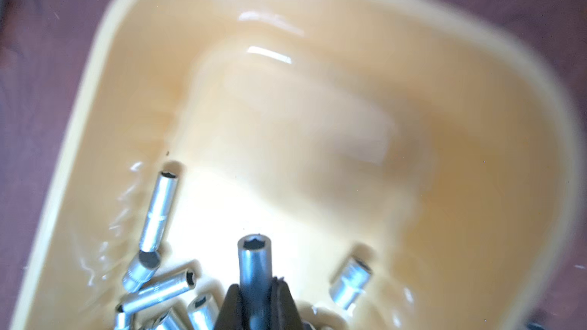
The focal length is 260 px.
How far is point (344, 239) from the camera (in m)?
0.144
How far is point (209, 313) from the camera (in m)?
0.146
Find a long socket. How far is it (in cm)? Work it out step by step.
Pixel: (172, 286)
Opposite edges: (122, 307), (195, 276)
Size in the image = √((195 - 122)² + (307 - 276)²) = 79 px
Physical size ≈ 4.9 cm
Depth = focal length × physical size / size in the image = 260 × 4.9 / 79 = 16.1 cm
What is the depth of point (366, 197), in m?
0.141
